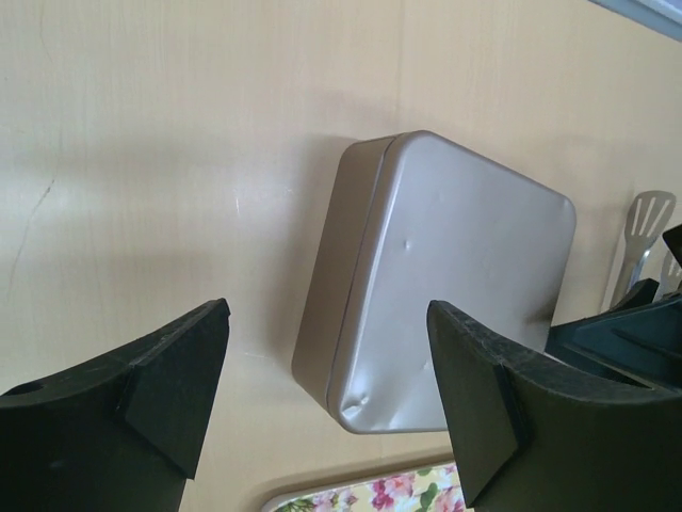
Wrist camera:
How far off is the spot at pixel <453, 319> from whoever took this picture? In m, please. Number only.
0.120
What's farther from the viewpoint: the spot at pixel <55, 184> or the spot at pixel <544, 408>?
spot at pixel <55, 184>
From this vantage point, how far off is the spot at pixel <580, 166>? In m, please. Number only.
0.425
How far away from the viewer does the spot at pixel <206, 341> sit? In m, please. Number only.
0.126
